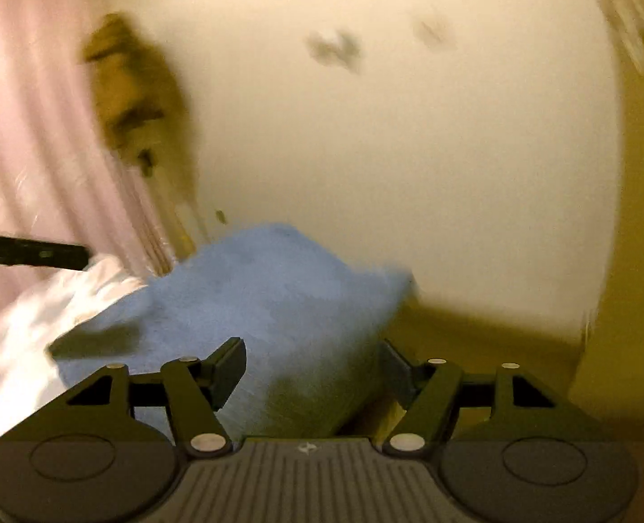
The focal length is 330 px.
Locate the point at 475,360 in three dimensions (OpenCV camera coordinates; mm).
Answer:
(536, 340, 1044)

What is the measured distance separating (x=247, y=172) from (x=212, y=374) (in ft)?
5.42

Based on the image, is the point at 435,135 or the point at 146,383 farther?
the point at 435,135

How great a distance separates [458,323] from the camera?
1.23 metres

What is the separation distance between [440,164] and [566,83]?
50.4 centimetres

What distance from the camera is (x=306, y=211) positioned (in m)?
1.53

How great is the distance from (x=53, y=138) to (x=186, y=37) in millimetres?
899

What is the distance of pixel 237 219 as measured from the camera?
1.91 m

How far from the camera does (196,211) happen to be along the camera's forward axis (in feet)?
7.02

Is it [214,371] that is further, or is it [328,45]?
[328,45]

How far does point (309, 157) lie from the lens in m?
1.34

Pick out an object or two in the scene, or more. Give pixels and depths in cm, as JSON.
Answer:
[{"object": "brown garment", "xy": [133, 95], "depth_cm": 127.7}]

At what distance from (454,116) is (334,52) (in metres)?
0.47

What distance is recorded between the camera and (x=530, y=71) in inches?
26.39

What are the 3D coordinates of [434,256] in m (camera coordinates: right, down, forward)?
(0.424, -0.019, 1.217)

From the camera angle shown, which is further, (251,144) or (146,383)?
(251,144)

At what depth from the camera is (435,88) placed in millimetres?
879

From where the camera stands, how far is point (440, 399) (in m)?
0.07
